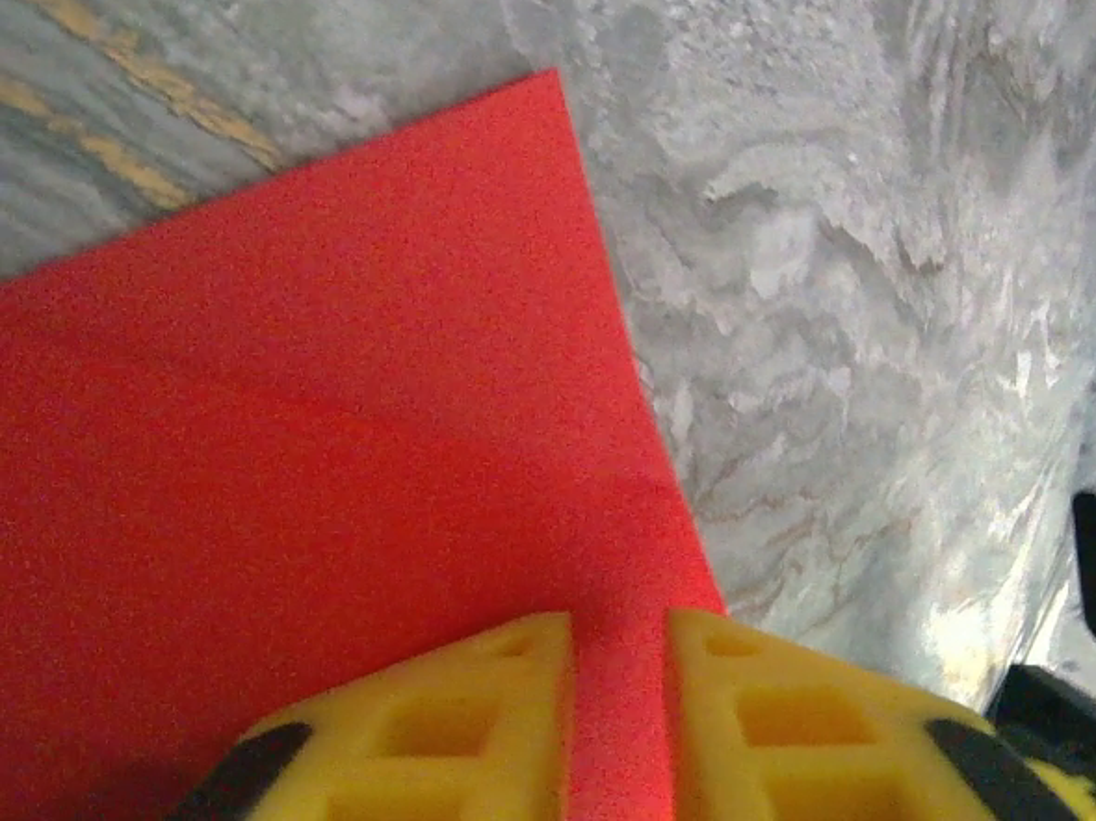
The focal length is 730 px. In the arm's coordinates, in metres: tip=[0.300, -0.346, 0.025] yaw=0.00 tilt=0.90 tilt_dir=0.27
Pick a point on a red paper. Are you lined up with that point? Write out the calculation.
Red paper: at (374, 396)
Going straight down, the gripper lands at: (557, 622)
Offset right in the image ≈ -0.026 m
Offset up in the image ≈ 0.038 m
Image right, in the arm's axes = (cos(yaw), sin(yaw)) = (cos(0.00), sin(0.00)) = (1.000, 0.000)
Image up, in the arm's axes = (-sin(yaw), cos(yaw)) = (0.000, 1.000)
Move = offset right × image right + offset up × image up = -0.026 × (1.000, 0.000) + 0.038 × (0.000, 1.000) = (-0.026, 0.038) m
New position = tip + move = (0.300, -0.346) + (-0.026, 0.038) = (0.274, -0.308) m
Length of the move = √((-0.026)² + 0.038²) = 0.046 m
Lined up (within 0.02 m)? 0.046 ≥ 0.02, so no
